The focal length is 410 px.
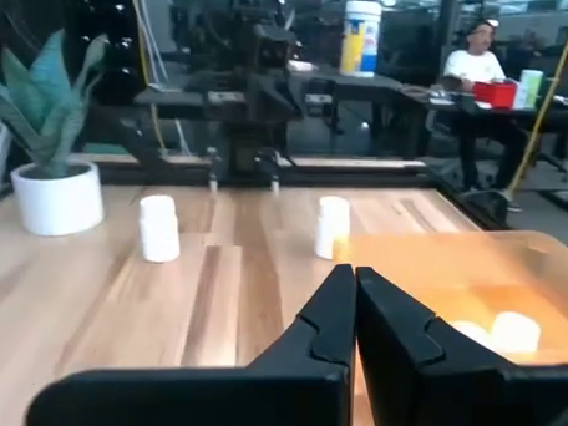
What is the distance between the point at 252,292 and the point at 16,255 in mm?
283

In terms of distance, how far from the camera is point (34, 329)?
15.07 inches

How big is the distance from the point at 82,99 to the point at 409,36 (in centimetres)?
325.4

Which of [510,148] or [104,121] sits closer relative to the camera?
[104,121]

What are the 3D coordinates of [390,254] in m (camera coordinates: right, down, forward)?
(0.117, 0.046, 0.434)

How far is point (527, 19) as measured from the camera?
10.203 feet

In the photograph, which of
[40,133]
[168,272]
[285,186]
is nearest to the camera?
[168,272]

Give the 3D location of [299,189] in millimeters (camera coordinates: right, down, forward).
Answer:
(30, -42, 729)

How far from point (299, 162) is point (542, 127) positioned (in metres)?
2.801

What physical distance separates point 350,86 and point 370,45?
14.8cm

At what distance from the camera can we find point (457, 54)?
2.712 m

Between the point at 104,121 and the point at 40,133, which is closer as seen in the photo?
the point at 40,133

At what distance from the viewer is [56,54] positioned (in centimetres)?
53.2

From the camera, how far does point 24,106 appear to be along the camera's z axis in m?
0.500

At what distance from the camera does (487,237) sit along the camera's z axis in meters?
0.435

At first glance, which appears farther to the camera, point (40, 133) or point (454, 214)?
point (454, 214)

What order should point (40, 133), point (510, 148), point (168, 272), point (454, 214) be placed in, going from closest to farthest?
point (168, 272) < point (40, 133) < point (454, 214) < point (510, 148)

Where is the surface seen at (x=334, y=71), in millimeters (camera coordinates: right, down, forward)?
(163, -452, 1277)

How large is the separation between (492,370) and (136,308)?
41.8 cm

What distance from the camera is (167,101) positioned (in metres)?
1.225

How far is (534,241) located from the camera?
43.4 centimetres

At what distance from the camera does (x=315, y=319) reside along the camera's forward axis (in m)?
0.073

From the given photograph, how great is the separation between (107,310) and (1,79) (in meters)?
0.323
